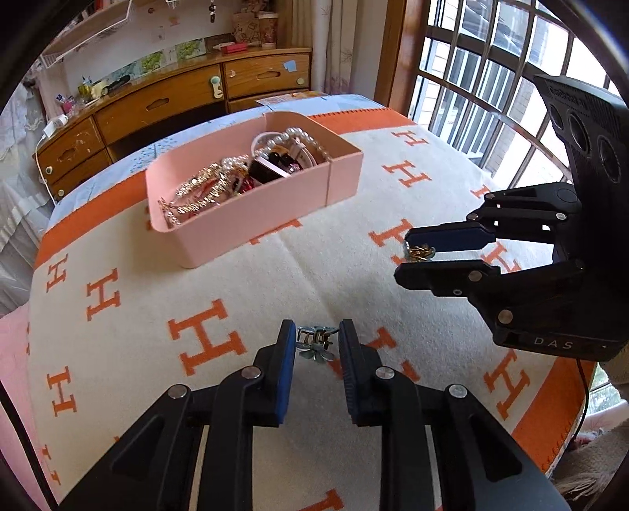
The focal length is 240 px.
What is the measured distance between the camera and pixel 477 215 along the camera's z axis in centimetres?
12.4

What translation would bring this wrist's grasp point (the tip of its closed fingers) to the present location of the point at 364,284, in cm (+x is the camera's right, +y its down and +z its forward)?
(3.8, -2.2, 4.4)

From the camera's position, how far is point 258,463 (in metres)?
0.106

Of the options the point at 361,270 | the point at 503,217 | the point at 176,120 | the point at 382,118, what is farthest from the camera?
the point at 176,120

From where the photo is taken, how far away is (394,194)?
232 millimetres

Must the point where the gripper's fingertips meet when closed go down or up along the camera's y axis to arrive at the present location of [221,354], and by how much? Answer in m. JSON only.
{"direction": "down", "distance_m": 0.023}

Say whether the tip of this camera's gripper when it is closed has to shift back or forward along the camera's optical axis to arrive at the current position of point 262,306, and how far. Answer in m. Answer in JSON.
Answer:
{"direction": "forward", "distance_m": 0.032}

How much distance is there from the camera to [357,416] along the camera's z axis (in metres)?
0.067

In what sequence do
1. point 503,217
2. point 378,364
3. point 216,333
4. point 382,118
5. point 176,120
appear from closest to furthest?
point 378,364, point 503,217, point 216,333, point 382,118, point 176,120

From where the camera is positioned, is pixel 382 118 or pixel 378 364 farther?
pixel 382 118

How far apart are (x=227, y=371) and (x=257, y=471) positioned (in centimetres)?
6.8

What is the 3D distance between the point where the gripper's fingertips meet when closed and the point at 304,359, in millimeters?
27

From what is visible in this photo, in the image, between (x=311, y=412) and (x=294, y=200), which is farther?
(x=294, y=200)

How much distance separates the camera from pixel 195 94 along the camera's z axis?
0.617 metres

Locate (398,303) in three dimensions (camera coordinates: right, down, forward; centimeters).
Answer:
(6.1, 2.6, 16.6)

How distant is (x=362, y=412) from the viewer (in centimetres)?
6.7

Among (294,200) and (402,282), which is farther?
(294,200)

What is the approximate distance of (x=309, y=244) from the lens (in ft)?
0.631

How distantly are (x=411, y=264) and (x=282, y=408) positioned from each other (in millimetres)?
100

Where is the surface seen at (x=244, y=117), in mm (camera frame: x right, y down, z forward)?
(-116, -253, 342)

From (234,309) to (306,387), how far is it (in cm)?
7.2

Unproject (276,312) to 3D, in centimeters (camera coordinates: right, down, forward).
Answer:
(-2.4, 3.1, 16.0)

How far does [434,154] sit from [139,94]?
0.899 m

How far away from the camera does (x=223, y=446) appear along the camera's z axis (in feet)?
0.148

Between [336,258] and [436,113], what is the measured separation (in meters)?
0.784

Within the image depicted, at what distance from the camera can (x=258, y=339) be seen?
0.150 metres

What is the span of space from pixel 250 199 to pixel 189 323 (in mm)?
98
